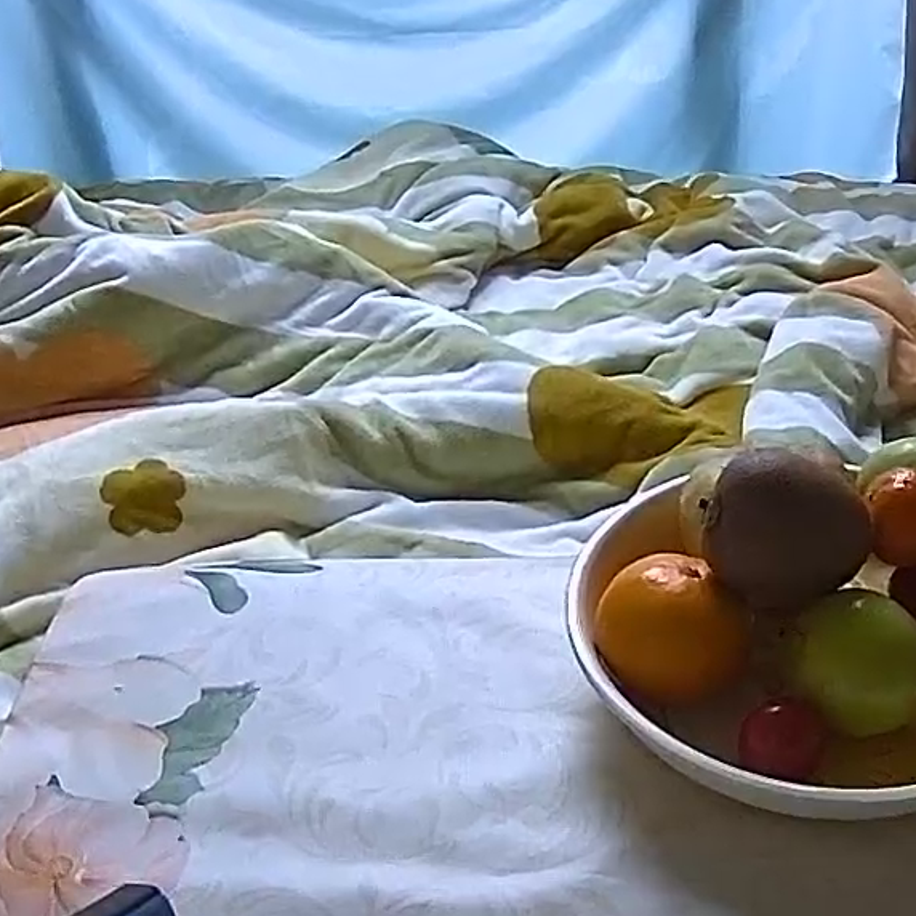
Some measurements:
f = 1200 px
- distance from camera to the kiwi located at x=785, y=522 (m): 0.406
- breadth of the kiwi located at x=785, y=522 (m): 0.059
